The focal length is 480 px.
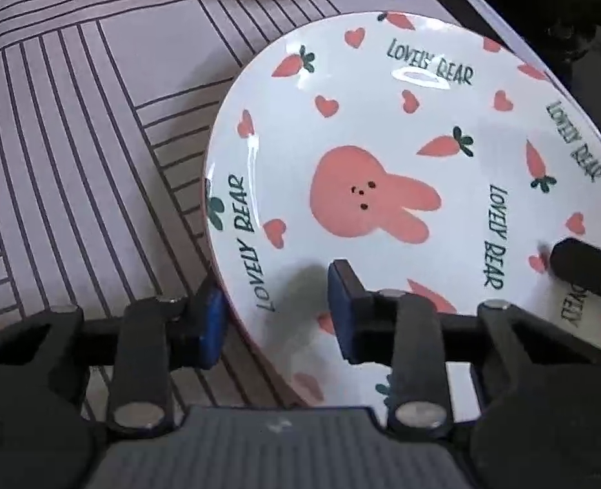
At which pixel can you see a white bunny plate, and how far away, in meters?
[413, 166], 0.202 meters

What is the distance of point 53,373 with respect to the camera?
0.235 feet

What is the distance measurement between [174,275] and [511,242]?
0.141m

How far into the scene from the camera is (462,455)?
0.188ft

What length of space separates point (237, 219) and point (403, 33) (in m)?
0.122

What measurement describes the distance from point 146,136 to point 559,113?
197mm

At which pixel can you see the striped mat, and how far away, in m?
[46, 126], 0.176 m

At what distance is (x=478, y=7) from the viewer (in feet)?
0.916

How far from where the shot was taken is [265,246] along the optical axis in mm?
162

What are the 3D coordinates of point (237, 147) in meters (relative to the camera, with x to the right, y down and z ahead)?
(-0.022, -0.034, 0.167)

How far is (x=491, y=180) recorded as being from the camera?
0.209m

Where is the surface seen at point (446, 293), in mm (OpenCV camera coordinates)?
(57, 20, 182)

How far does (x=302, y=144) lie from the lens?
0.189m

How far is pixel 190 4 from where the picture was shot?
222mm

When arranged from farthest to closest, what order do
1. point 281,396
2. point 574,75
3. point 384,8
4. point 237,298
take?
point 574,75 → point 384,8 → point 281,396 → point 237,298

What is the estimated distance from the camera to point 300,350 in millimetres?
143

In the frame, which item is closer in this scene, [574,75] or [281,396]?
[281,396]

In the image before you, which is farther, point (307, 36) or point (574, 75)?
point (574, 75)

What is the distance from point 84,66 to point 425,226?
0.545 ft
